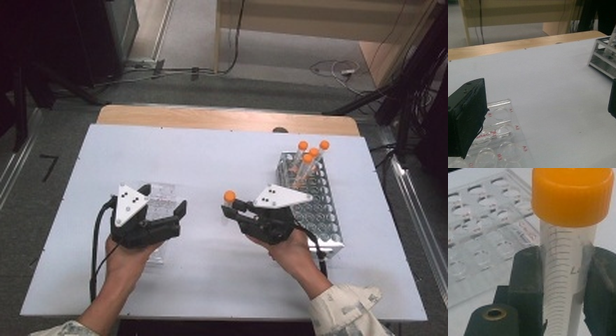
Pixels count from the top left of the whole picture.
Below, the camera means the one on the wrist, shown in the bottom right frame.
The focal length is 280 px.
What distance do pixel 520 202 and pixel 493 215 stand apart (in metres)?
0.03

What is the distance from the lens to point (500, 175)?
0.938 feet

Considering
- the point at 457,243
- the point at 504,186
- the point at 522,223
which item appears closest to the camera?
the point at 457,243

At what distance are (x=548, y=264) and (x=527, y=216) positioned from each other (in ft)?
0.55

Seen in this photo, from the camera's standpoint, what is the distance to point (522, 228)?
9.75 inches

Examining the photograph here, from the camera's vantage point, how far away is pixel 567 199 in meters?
0.07

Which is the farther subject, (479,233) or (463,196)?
(463,196)

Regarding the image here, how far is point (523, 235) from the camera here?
0.25m

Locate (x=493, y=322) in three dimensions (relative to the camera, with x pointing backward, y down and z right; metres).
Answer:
(-0.064, 0.016, -0.009)

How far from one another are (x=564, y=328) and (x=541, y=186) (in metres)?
0.05

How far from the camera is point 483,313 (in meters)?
0.07

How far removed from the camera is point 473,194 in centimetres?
26.4

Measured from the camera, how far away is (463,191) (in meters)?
0.27

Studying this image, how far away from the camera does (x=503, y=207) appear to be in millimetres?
245

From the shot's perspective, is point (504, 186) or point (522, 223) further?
point (504, 186)

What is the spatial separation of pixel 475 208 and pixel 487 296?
80mm

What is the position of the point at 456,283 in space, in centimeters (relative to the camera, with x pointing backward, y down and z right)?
(-24.4, 2.8, -6.5)
